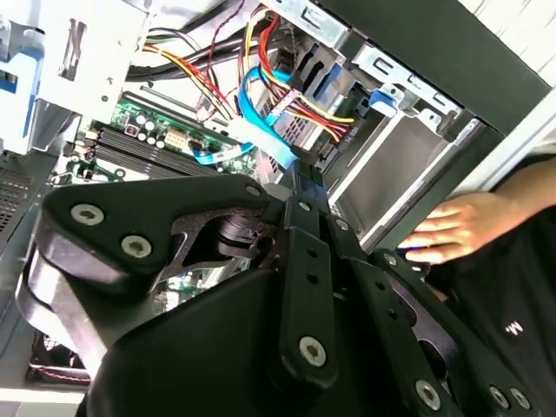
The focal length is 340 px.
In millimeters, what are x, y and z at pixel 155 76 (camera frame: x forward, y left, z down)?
(272, 97, -103)

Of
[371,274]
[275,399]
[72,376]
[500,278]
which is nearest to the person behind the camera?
[275,399]

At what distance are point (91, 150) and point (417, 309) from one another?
32.2 centimetres

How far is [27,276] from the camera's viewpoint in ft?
0.249

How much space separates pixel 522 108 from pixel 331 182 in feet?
0.412

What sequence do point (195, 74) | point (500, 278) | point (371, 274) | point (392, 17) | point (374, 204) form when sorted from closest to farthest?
point (371, 274) < point (392, 17) < point (195, 74) < point (374, 204) < point (500, 278)

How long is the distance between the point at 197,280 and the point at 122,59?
1.201 ft

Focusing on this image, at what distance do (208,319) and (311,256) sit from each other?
0.112ft

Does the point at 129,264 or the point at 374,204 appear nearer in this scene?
the point at 129,264

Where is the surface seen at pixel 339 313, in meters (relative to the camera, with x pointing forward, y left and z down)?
(0.090, -0.016, 0.028)

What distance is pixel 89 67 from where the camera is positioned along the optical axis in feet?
0.535

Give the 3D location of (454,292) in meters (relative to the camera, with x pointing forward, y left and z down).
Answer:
(0.678, -0.354, 0.170)

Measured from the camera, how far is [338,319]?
0.087m

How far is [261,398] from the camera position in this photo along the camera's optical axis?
60 millimetres

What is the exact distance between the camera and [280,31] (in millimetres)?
255

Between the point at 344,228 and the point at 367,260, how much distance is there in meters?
0.021

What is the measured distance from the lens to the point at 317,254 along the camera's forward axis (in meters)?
0.095

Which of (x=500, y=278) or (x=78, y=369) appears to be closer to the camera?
(x=78, y=369)

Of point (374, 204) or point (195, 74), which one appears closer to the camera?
point (195, 74)

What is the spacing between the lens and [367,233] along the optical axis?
26.7cm

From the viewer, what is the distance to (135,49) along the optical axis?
16.5 centimetres

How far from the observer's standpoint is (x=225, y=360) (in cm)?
6.3

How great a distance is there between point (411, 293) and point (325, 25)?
0.129 m
